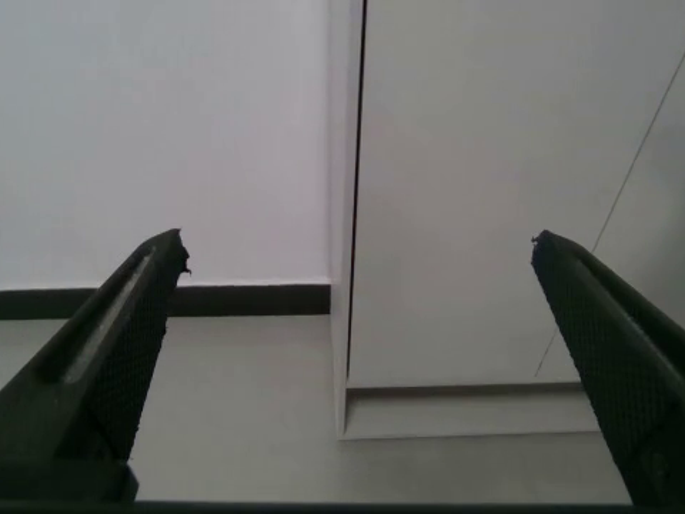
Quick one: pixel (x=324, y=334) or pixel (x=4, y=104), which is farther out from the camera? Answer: pixel (x=324, y=334)
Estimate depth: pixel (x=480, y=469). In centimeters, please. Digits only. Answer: 60.0
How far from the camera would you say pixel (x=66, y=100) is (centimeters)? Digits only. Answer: 53.4
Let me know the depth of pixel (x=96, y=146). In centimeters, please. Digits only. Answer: 56.7
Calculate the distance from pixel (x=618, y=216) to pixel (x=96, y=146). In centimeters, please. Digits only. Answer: 57.9
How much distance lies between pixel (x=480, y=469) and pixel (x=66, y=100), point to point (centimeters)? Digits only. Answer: 68.6
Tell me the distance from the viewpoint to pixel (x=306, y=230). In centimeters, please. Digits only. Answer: 66.3
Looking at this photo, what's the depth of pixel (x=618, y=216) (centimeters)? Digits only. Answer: 40.7
